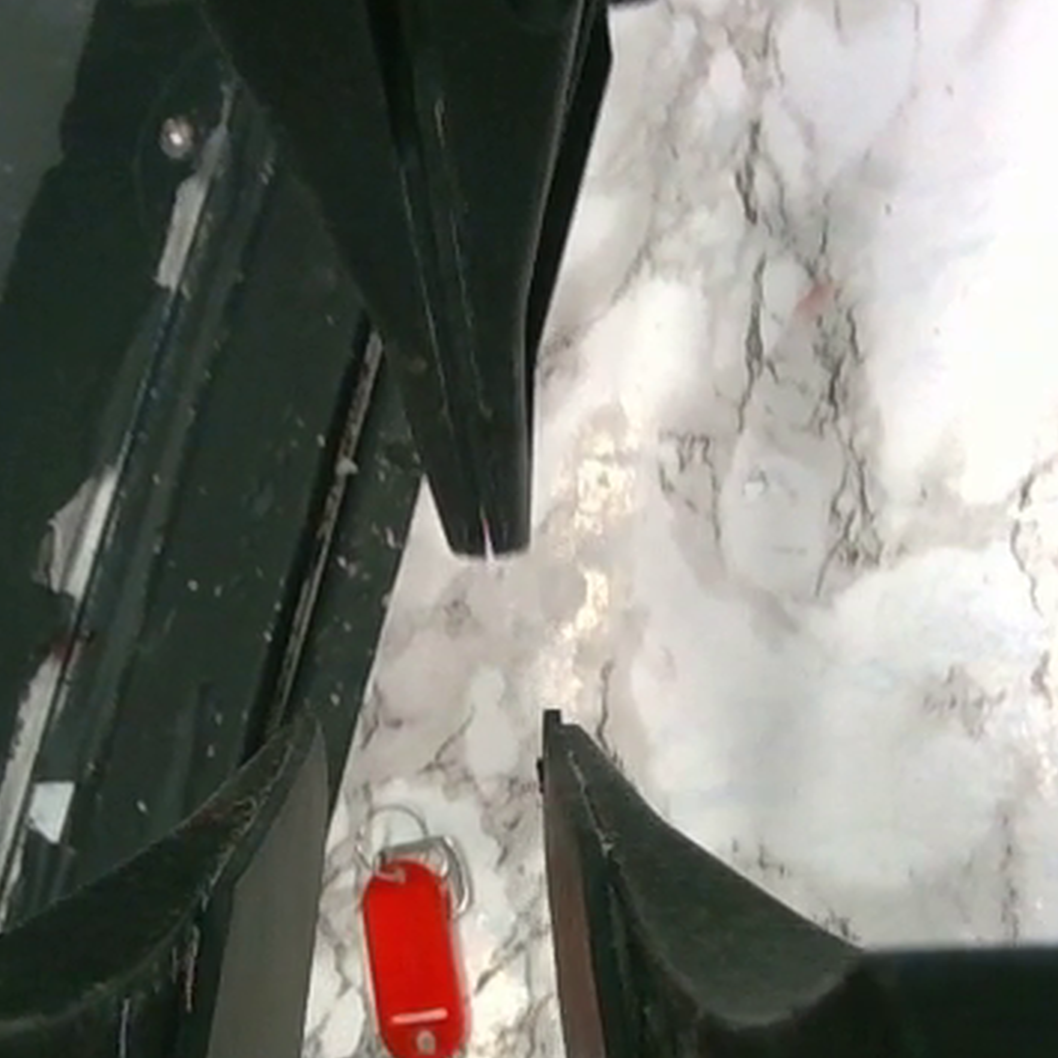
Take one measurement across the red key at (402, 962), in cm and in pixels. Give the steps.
True size ≈ 2.2 cm
Edge pixels: (371, 967), (457, 955)
Size in the image = √((457 - 371)² + (967 - 955)²) = 87 px
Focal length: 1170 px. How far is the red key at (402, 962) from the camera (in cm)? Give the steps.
Depth = focal length · true size / size in the image = 1170 · 2.2 / 87 = 29.6 cm
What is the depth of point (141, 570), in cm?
33.3
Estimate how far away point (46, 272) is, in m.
0.36
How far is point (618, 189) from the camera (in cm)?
31.8
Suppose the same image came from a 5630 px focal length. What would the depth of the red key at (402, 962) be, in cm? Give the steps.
Depth = focal length · true size / size in the image = 5630 · 2.2 / 87 = 142.4 cm
